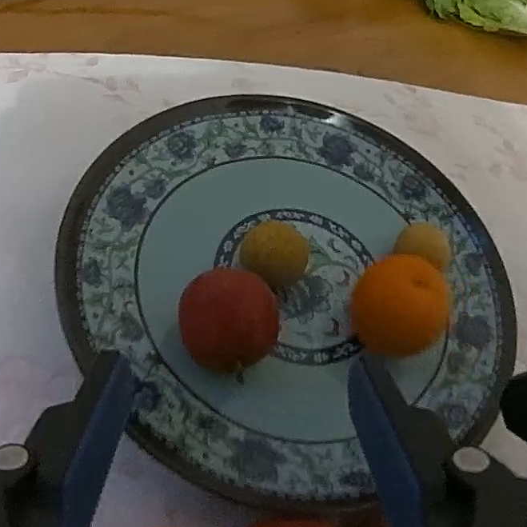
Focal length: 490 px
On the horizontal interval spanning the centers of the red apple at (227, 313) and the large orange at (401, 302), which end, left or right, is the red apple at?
Left.

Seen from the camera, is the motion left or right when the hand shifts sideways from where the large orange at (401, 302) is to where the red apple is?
Left.

